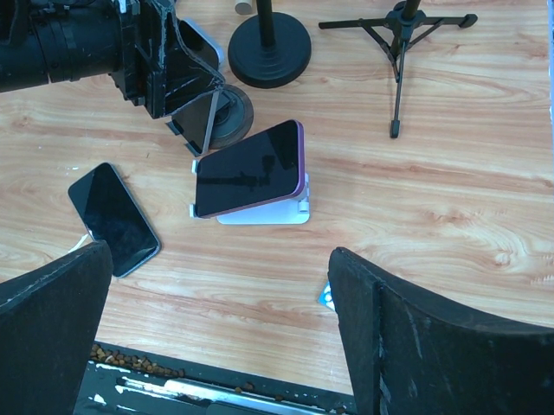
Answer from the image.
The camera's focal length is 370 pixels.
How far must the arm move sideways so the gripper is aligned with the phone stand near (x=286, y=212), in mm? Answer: Right 67 mm.
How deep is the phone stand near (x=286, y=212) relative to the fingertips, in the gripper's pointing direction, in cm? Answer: About 18.9 cm.
